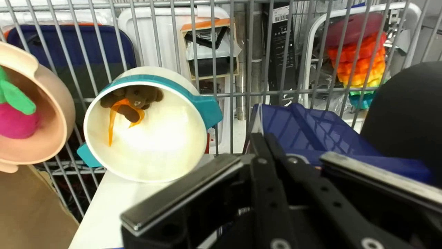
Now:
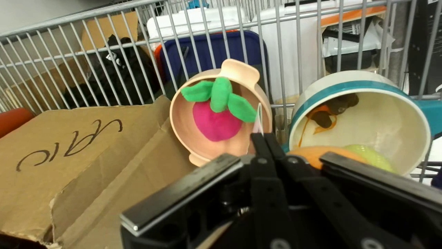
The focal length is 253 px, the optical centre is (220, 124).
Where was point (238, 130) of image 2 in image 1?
[33, 125]
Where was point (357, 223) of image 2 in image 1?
on the gripper
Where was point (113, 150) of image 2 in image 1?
out of view
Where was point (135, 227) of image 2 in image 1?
on the gripper
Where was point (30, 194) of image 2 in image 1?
out of view
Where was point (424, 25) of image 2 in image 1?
[271, 41]
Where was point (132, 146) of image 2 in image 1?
out of view
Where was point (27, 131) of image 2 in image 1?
out of view
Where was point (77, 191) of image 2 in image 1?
out of view
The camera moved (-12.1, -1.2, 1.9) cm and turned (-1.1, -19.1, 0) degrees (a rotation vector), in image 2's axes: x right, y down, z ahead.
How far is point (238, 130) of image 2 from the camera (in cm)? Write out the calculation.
In image 1: (33, 125)
Lens distortion: small
Without the rotation = (33, 125) rotated by (1.1, 19.1, 0) degrees = (141, 120)
Shift in x = 141 - 238 = -97 px
Pixels from centre = 141 - 220 = -79 px
Depth = (focal length · move right - pixels from centre · move ahead) / shift = (253 · (-12.1) - (-79) · 1.9) / (-97) = (-3061.3 - (-150.1)) / (-97) = -2911.2 / (-97) = 30.0 cm
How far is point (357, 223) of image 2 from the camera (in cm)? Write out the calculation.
In image 1: it moves with the camera, so can't triangulate
Depth by eye ≈ 7.6 cm
